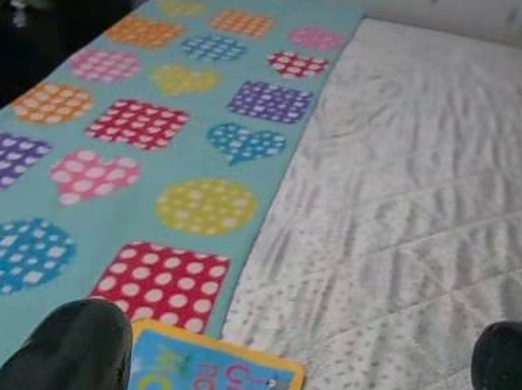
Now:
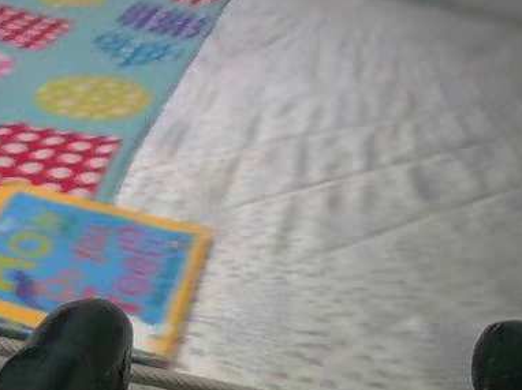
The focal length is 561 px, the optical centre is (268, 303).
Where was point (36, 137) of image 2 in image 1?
[157, 258]
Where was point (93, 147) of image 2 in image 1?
[205, 270]
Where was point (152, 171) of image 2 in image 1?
[255, 294]
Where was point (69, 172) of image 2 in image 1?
[185, 300]
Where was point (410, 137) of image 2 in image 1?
[504, 242]
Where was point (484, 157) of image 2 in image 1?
out of view
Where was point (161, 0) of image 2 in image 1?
[268, 76]
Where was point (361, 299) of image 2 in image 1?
out of view
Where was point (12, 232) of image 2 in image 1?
[141, 374]
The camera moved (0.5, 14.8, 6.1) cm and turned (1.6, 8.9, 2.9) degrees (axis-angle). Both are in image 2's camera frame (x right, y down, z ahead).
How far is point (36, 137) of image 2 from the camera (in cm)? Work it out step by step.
In image 1: (157, 258)
Lens distortion: small
Corrected for the turn = (157, 258) rotated by (-1.6, -8.9, -2.9) degrees = (61, 280)
Shift in y = 280 - 137 = 143 px
Pixels from centre = 280 - 303 = -23 px
Depth = (focal length × move down - pixels from centre × move ahead) / shift = (561 × 14.8 - (-23) × 6.1) / 143 = (8302.8 - (-140.3)) / 143 = 8443.1 / 143 = 59.0 cm
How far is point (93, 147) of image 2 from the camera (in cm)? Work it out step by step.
In image 1: (205, 270)
Lens distortion: small
Corrected for the turn = (205, 270) rotated by (-1.6, -8.9, -2.9) degrees = (113, 291)
Shift in y = 291 - 147 = 144 px
Pixels from centre = 291 - 303 = -12 px
Depth = (focal length × move down - pixels from centre × move ahead) / shift = (561 × 14.8 - (-12) × 6.1) / 144 = (8302.8 - (-73.2)) / 144 = 8376 / 144 = 58.2 cm
